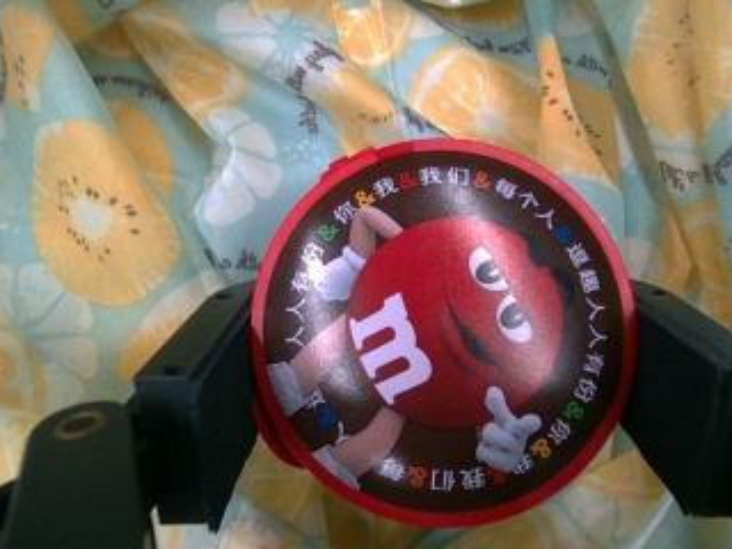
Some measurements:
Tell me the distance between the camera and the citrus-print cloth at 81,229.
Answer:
The depth is 129 millimetres.
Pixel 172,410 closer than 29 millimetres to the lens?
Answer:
no
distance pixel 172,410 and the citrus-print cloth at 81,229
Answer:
Straight line: 82 millimetres.
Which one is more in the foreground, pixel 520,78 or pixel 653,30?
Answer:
Pixel 653,30 sits closer.
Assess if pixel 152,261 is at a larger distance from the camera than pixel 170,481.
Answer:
yes
